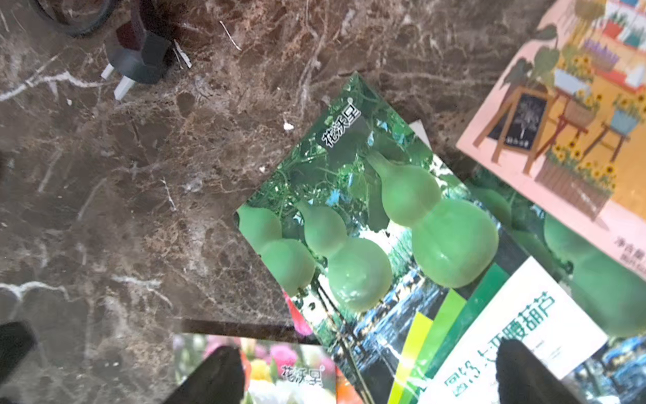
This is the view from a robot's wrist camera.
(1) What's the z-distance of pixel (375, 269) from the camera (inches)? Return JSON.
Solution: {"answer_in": 7.7}
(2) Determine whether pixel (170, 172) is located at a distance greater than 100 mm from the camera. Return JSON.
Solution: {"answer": true}
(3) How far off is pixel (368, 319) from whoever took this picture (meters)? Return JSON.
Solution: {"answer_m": 0.200}
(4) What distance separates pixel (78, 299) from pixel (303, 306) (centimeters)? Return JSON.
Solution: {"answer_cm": 19.8}
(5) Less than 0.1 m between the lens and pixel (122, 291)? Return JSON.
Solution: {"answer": false}
